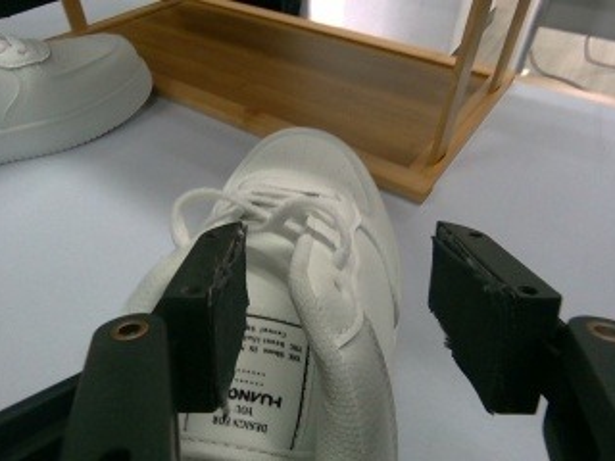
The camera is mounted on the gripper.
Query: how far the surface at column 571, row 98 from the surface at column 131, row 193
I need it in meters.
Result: 0.400m
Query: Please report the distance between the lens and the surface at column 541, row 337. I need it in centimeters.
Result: 7.0cm
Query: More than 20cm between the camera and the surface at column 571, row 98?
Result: Yes
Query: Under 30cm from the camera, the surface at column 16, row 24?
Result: No
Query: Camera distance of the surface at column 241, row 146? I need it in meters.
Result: 0.337m
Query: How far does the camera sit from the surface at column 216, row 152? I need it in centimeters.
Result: 33.2cm
